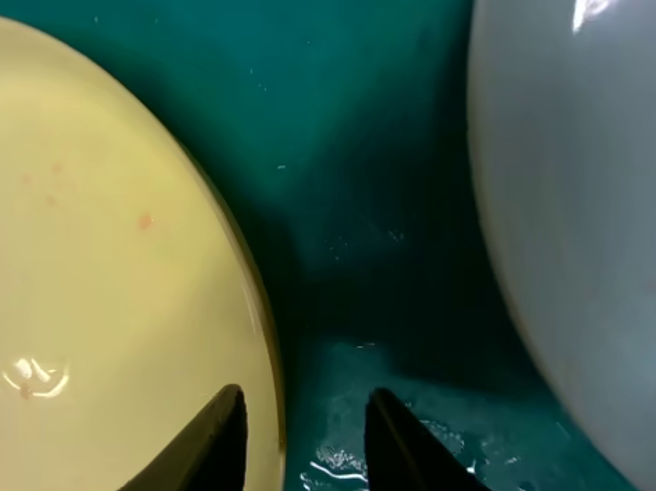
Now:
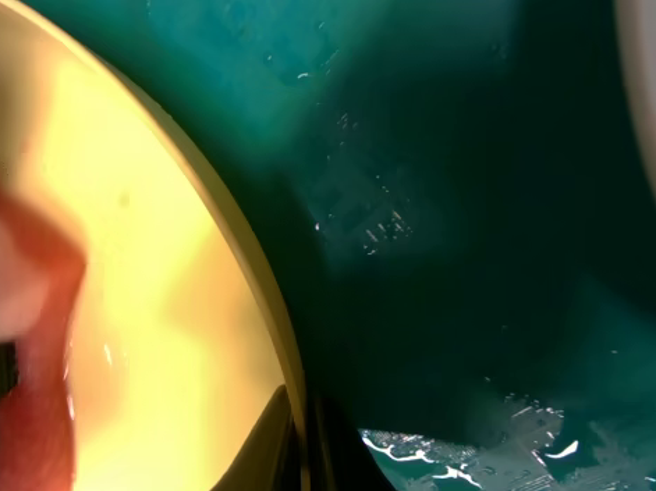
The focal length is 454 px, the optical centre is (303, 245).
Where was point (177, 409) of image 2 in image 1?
[161, 416]
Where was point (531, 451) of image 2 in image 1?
hidden
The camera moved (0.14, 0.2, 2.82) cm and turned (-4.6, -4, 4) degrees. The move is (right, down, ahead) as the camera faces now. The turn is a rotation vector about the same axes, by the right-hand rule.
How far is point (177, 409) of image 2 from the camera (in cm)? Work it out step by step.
Same point in image 1: (161, 416)
Lens distortion: small
With the camera's turn undone = (161, 416) rotated by (4.6, 4, -4) degrees = (209, 381)
Parallax in x = 209 - 177 = 32 px
Pixels from centre = 209 - 303 = -94 px
Depth = (focal length × move right - pixels from centre × move ahead) / parallax = (454 × 0.14 - (-94) × 2.82) / 32 = (63.56 - (-265.08)) / 32 = 328.64 / 32 = 10.3 cm
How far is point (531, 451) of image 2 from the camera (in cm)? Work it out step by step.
Same point in image 1: hidden, so can't triangulate
Estimated depth ≈ 8.6 cm
